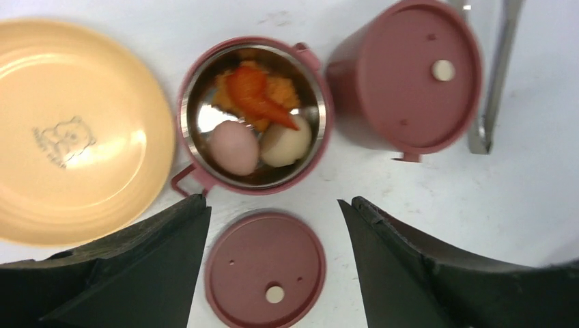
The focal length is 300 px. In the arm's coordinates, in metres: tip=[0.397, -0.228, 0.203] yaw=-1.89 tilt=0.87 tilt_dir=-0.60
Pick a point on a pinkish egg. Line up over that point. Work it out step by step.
Pinkish egg: pixel (234, 146)
Where the gripper would land: (237, 175)
Gap right in the picture ≈ -0.003 m
Gap up in the picture ≈ 0.028 m
Picture right, in the arm's axes = (cos(yaw), sin(yaw)) = (cos(-1.89), sin(-1.89)) = (-0.314, -0.949)
Picture up, in the arm's axes = (-sin(yaw), cos(yaw)) = (0.949, -0.314)
Move = gap right × picture right + gap up × picture up = -0.003 × (-0.314, -0.949) + 0.028 × (0.949, -0.314) = (0.028, -0.006) m
Goal = tip + move = (0.397, -0.228) + (0.028, -0.006) = (0.425, -0.234) m
Length of the move = √(0.028² + (-0.006)²) = 0.029 m
Lined up already (within 0.02 m)? 0.029 ≥ 0.02, so no
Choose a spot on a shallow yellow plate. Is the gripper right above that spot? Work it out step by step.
Shallow yellow plate: pixel (87, 129)
Where the gripper would land: (237, 175)
Gap right in the picture ≈ -0.139 m
Gap up in the picture ≈ 0.045 m
Picture right, in the arm's axes = (cos(yaw), sin(yaw)) = (cos(-1.89), sin(-1.89)) = (-0.314, -0.949)
Picture up, in the arm's axes = (-sin(yaw), cos(yaw)) = (0.949, -0.314)
Move = gap right × picture right + gap up × picture up = -0.139 × (-0.314, -0.949) + 0.045 × (0.949, -0.314) = (0.086, 0.118) m
Goal = tip + move = (0.397, -0.228) + (0.086, 0.118) = (0.483, -0.110) m
Length of the move = √(0.086² + 0.118²) = 0.146 m
Lined up (within 0.02 m)? 0.146 ≥ 0.02, so no
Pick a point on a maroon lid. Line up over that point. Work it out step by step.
Maroon lid: pixel (266, 261)
Where the gripper would land: (237, 175)
Gap right in the picture ≈ 0.040 m
Gap up in the picture ≈ -0.107 m
Picture right, in the arm's axes = (cos(yaw), sin(yaw)) = (cos(-1.89), sin(-1.89)) = (-0.314, -0.949)
Picture up, in the arm's axes = (-sin(yaw), cos(yaw)) = (0.949, -0.314)
Move = gap right × picture right + gap up × picture up = 0.040 × (-0.314, -0.949) + (-0.107) × (0.949, -0.314) = (-0.114, -0.004) m
Goal = tip + move = (0.397, -0.228) + (-0.114, -0.004) = (0.283, -0.232) m
Length of the move = √((-0.114)² + (-0.004)²) = 0.114 m
Lined up already (within 0.02 m)? 0.114 ≥ 0.02, so no
